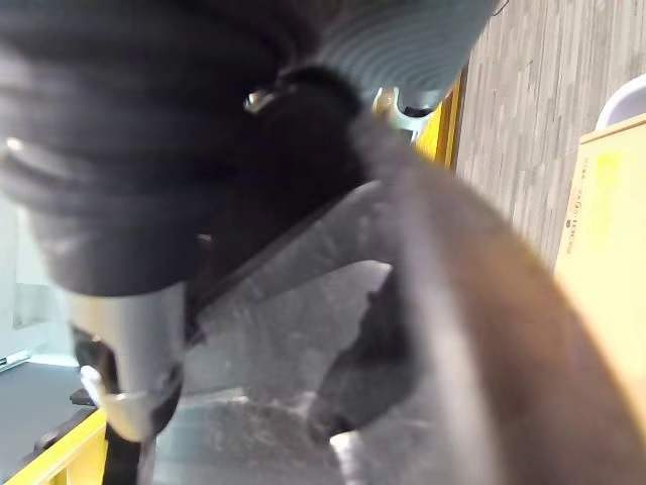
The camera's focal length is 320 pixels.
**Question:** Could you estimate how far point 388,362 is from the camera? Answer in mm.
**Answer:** ~77 mm

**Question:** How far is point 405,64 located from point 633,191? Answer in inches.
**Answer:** ~13.4 in

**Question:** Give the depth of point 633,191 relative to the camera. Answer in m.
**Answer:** ~0.281 m

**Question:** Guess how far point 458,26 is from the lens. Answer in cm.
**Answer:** ~7.1 cm

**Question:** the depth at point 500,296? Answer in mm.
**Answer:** ~92 mm

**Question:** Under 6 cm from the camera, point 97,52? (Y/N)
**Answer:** Y

